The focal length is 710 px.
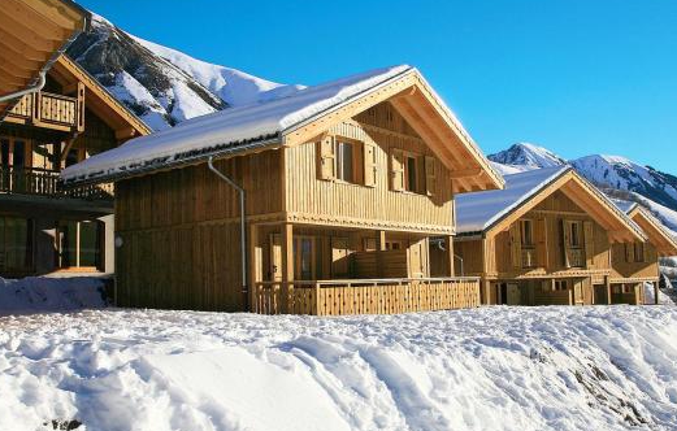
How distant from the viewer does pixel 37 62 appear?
12260 millimetres

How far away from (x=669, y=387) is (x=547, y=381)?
2988mm

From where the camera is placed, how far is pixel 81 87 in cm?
2527

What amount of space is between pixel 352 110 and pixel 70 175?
9.40 metres

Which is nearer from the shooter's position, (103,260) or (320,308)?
(320,308)

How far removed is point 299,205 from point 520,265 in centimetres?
1372

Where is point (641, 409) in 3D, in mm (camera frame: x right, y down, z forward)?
(4180, 2681, 9667)

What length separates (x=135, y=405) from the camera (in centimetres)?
555

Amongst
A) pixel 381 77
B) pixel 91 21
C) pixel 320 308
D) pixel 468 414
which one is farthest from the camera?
pixel 381 77

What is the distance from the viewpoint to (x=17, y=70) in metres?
12.7

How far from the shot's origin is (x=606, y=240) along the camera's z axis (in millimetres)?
31564

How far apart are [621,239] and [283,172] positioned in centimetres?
2131

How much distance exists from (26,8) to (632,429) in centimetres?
1010

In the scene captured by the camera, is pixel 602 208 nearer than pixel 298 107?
No

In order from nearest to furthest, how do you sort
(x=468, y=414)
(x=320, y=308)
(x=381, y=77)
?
(x=468, y=414), (x=320, y=308), (x=381, y=77)

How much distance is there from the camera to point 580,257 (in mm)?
30070

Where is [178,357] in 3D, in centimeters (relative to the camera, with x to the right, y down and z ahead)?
(-147, 131, 656)

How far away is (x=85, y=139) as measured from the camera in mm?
26935

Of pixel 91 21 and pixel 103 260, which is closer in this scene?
pixel 91 21

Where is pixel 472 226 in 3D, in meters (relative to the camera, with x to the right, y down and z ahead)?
(4.81, 0.40, 25.40)

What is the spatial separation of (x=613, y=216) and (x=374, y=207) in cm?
1563

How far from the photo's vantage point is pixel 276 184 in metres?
16.6

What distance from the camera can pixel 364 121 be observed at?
1972cm
